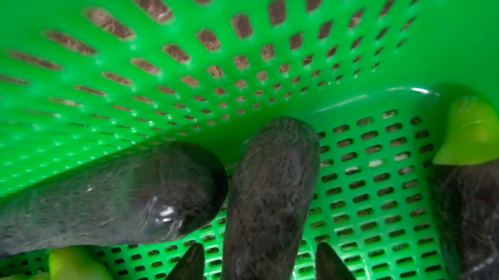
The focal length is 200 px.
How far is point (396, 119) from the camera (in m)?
0.097
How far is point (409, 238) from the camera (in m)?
0.104
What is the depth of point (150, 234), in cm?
8.1
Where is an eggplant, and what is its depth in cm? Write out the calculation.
Pixel: (145, 198)
Endpoints: (82, 172), (106, 246)
Span in pixels = √((106 - 82)² + (246 - 172)²) = 78 px
Physical span ≈ 3.3 cm
Depth = focal length × physical span / span in pixels = 200 × 3.3 / 78 = 8.5 cm
